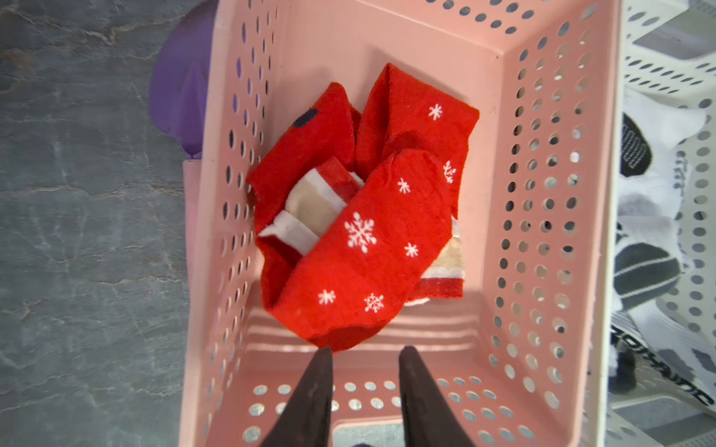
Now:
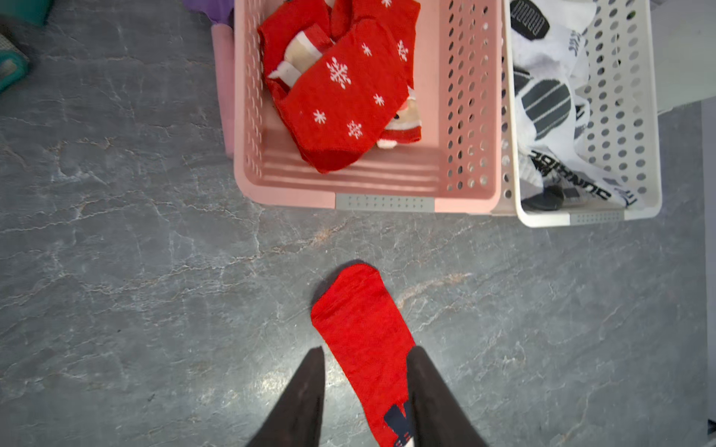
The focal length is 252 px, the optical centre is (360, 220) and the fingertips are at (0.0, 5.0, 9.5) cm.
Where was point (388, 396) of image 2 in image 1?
out of view
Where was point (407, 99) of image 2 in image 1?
[449, 240]
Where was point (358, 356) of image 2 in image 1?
out of view
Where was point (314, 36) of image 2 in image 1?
[331, 174]
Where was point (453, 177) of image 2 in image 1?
[501, 352]
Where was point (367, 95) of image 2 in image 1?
[396, 249]
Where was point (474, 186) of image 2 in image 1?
[535, 396]
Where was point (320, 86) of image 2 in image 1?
[332, 258]
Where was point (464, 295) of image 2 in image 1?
out of view
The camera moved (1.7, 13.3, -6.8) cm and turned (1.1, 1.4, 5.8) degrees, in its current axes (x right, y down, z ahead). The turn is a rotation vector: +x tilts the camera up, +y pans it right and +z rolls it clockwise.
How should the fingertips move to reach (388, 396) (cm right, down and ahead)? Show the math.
In image 1: out of view, so can't triangulate
Estimated depth ≈ 26.8 cm
Right of the camera ≈ 2.9 cm
Down from the camera ≈ 17.6 cm
Offset = (right, down, depth) − fingertips = (2.9, 17.6, 26.8) − (0.0, 5.0, 9.5) = (2.9, 12.6, 17.3) cm
Between the fingers? no
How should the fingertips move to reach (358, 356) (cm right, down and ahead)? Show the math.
In image 1: out of view, so can't triangulate
Estimated depth ≈ 26.0 cm
Right of the camera ≈ -0.2 cm
Down from the camera ≈ 13.2 cm
Offset = (right, down, depth) − fingertips = (-0.2, 13.2, 26.0) − (0.0, 5.0, 9.5) = (-0.2, 8.2, 16.5) cm
Between the fingers? no
